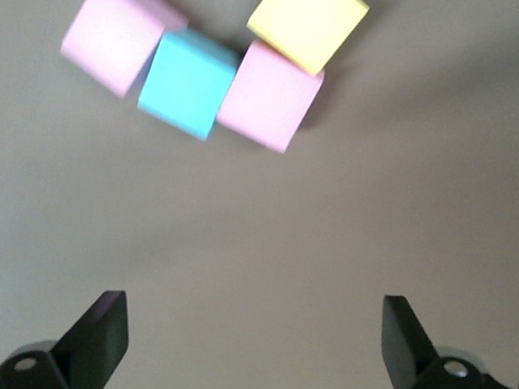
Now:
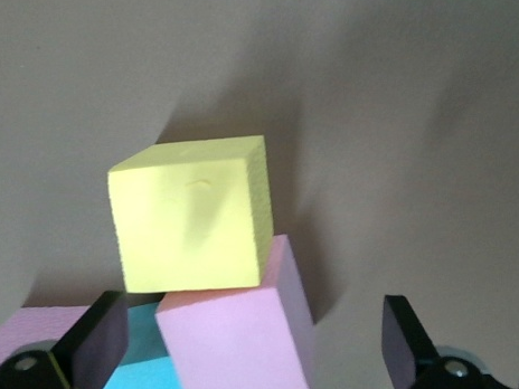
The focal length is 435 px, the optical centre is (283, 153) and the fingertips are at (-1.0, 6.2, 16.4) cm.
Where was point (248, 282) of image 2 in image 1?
[311, 70]
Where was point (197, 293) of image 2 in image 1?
[280, 54]
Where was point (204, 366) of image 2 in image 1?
[249, 90]
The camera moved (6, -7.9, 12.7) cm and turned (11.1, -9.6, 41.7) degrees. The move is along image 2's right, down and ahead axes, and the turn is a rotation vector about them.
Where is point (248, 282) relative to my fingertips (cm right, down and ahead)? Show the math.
Match in image 1: (311, 70)
Lens distortion: small
Corrected for the turn = (311, 70) rotated by (-11.1, 9.6, -41.7) degrees = (345, 125)
Disparity in y = 125 − 282 = -157 px
Pixels from centre = 125 − 153 = -28 px
Depth = (focal length × move down − pixels from centre × move ahead) / disparity = (435 × (-7.9) − (-28) × 12.7) / (-157) = (-3436.5 − (-355.6)) / (-157) = -3080.9 / (-157) = 19.6 cm
Right of the camera = (x − centre x) × depth / focal length = (248 − 283) × 19.6 / 435 = -1.6 cm
Down from the camera = (y − centre y) × depth / focal length = (282 − 153) × 19.6 / 435 = 5.8 cm
Offset = (right, down, depth) − fingertips = (-1.6, 5.8, 19.6) − (-1.0, 6.2, 16.4) = (-0.6, -0.4, 3.2) cm
Is that point where the fingertips would close? no
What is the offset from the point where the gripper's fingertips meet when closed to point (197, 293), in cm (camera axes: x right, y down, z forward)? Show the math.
Match in image 1: (280, 54)
Lens distortion: small
Corrected for the turn = (280, 54) rotated by (-11.1, 9.6, -41.7) degrees = (312, 134)
Disparity in y = 134 − 293 = -159 px
Pixels from centre = 134 − 153 = -19 px
Depth = (focal length × move down − pixels from centre × move ahead) / disparity = (435 × (-7.9) − (-19) × 12.7) / (-159) = (-3436.5 − (-241.3)) / (-159) = -3195.2 / (-159) = 20.1 cm
Right of the camera = (x − centre x) × depth / focal length = (197 − 283) × 20.1 / 435 = -4.0 cm
Down from the camera = (y − centre y) × depth / focal length = (293 − 153) × 20.1 / 435 = 6.5 cm
Offset = (right, down, depth) − fingertips = (-4.0, 6.5, 20.1) − (-1.0, 6.2, 16.4) = (-3.0, 0.3, 3.7) cm
Is that point where the fingertips would close? no
